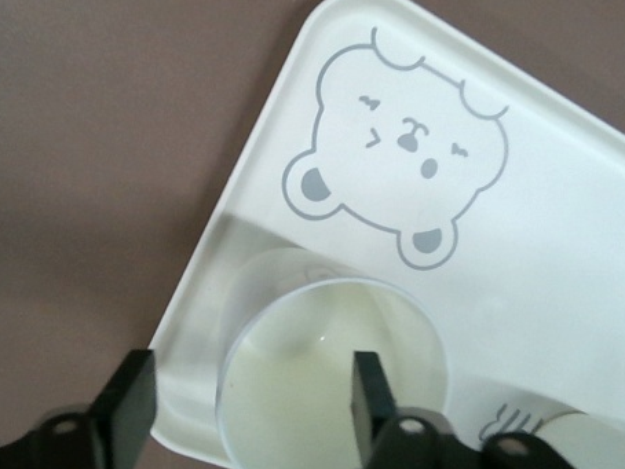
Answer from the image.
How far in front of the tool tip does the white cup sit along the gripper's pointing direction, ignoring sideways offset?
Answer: About 0.063 meters
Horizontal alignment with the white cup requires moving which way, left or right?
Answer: Right
